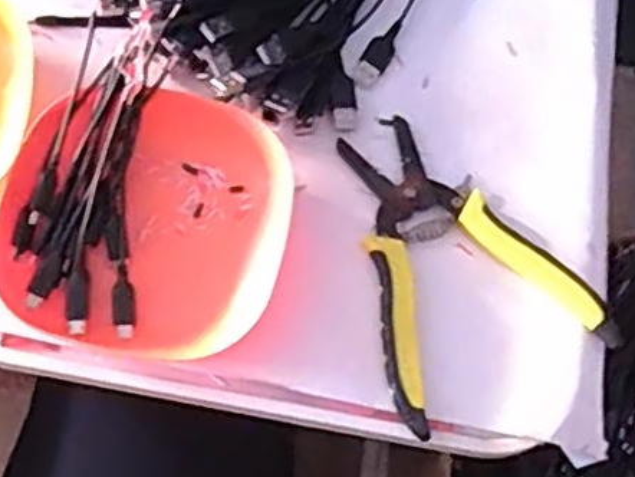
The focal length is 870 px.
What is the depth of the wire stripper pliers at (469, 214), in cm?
45.0
